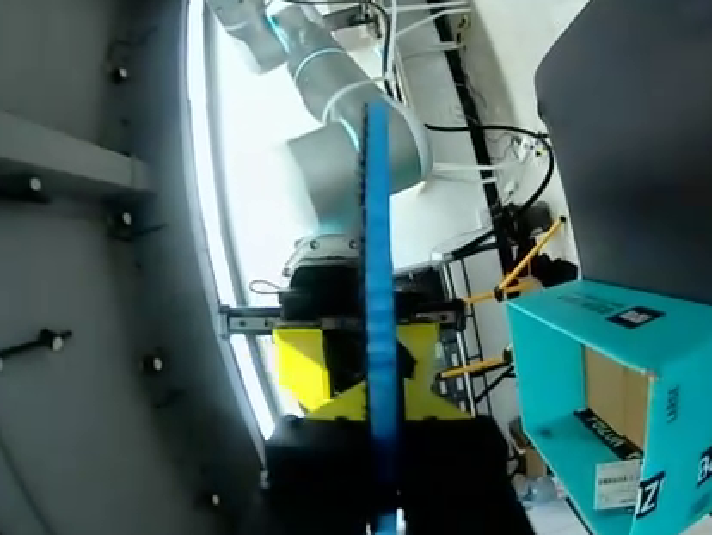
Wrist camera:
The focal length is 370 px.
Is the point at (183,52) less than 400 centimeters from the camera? yes
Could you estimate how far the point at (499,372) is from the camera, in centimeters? The point at (499,372) sits about 303.5 centimeters away.
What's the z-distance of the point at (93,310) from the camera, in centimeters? Around 234.3 centimeters.
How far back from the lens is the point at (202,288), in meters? Depth: 3.046 meters.
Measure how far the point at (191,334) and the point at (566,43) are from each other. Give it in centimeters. They're about 339.5 centimeters apart.
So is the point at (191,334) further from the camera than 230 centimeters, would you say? yes
